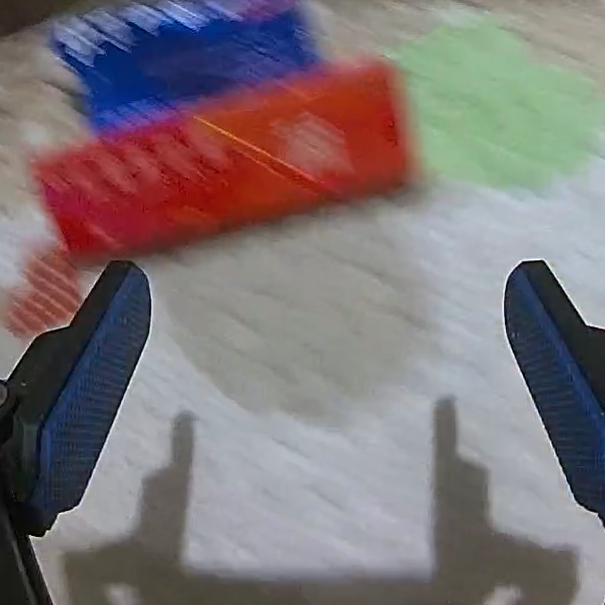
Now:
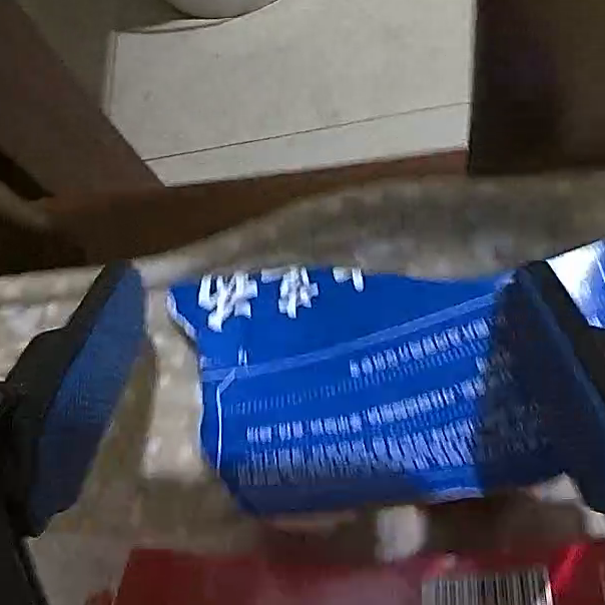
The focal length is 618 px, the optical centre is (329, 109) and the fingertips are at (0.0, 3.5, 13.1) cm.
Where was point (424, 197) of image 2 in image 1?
out of view
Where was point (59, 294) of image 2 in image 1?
[4, 54]
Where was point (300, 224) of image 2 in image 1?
out of view
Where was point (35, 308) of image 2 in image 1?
out of view
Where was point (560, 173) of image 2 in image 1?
out of view
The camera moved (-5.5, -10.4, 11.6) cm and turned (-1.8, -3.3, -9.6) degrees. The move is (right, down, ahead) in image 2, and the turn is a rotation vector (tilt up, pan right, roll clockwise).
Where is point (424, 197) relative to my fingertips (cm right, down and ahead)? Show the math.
In image 1: out of view, so can't triangulate
Depth by eye ≈ 14.0 cm
Right of the camera = (x − centre x) × depth / focal length = (424 − 329) × 14.0 / 618 = 2.2 cm
Down from the camera = (y − centre y) × depth / focal length = (197 − 109) × 14.0 / 618 = 2.0 cm
Offset = (right, down, depth) − fingertips = (2.2, 2.0, 14.0) − (0.0, 3.5, 13.1) = (2.2, -1.5, 0.9) cm
Between the fingers? maybe
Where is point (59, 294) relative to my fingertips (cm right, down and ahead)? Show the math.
In image 1: (4, 54)
Lens distortion: too large to triangulate
Depth by eye ≈ 14.3 cm
Right of the camera ≈ -7.0 cm
Down from the camera ≈ 4.8 cm
Offset = (right, down, depth) − fingertips = (-7.0, 4.8, 14.3) − (0.0, 3.5, 13.1) = (-7.0, 1.3, 1.2) cm
Between the fingers? no
